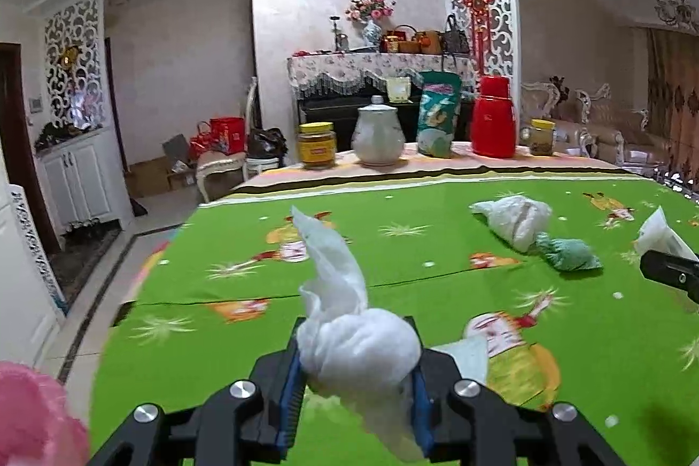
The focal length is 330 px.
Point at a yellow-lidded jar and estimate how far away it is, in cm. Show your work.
Position in the image: (316, 144)
Opposite edges: (297, 145), (336, 145)
Apparent size = 336 − 297 = 39 px
Real size ≈ 9.6 cm
Depth = focal length × real size ÷ apparent size = 330 × 9.6 ÷ 39 = 81.2 cm
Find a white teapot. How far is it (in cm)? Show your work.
Position in the image: (378, 132)
Opposite edges: (354, 128), (403, 135)
Apparent size = √((403 − 354)² + (135 − 128)²) = 49 px
Real size ≈ 11.7 cm
Depth = focal length × real size ÷ apparent size = 330 × 11.7 ÷ 49 = 78.8 cm
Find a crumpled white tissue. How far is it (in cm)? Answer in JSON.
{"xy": [358, 349], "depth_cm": 8.7}
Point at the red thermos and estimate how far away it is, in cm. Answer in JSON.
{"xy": [493, 116], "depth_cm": 80.9}
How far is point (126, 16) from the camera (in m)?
2.448
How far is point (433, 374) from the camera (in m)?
0.086
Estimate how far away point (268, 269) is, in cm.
38.9
